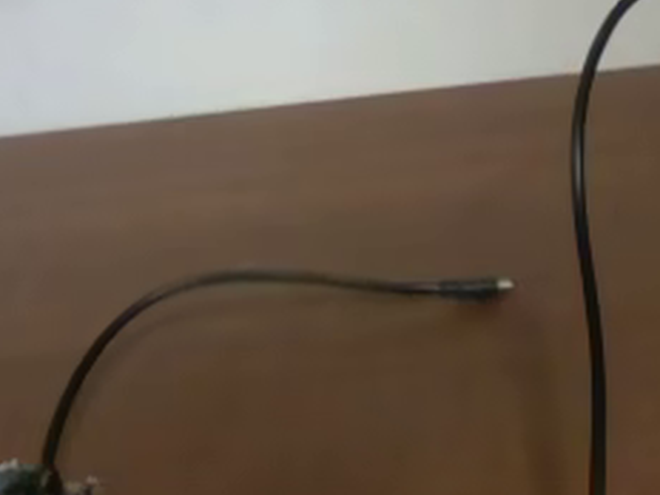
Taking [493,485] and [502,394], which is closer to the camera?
[493,485]

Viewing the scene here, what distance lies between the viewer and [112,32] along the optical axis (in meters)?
0.640

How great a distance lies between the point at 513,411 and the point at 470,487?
0.040 meters

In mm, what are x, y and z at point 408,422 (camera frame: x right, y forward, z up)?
(31, 359, -66)

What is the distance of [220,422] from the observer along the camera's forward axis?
1.269ft

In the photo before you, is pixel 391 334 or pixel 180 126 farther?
pixel 180 126

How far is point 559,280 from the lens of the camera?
411mm

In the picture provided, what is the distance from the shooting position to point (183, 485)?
0.362m

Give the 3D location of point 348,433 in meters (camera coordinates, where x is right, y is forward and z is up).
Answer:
(0.009, 0.363, -0.071)

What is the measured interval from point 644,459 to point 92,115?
481mm

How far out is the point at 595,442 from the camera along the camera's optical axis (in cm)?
31.5

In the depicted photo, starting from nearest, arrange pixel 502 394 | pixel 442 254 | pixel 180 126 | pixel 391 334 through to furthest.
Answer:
pixel 502 394 < pixel 391 334 < pixel 442 254 < pixel 180 126

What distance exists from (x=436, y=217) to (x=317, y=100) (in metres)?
0.191

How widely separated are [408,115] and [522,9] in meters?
0.101

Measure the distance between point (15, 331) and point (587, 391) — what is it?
0.902 ft

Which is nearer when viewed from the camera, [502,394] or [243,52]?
[502,394]

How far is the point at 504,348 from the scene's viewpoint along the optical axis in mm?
382

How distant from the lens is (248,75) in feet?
2.102

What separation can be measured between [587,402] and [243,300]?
0.180 meters

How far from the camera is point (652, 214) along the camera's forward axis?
438mm

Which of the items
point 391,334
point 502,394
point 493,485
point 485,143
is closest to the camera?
point 493,485

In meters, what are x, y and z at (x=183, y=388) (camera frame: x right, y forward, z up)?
(-0.058, 0.410, -0.058)

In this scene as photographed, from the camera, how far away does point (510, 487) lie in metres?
0.320
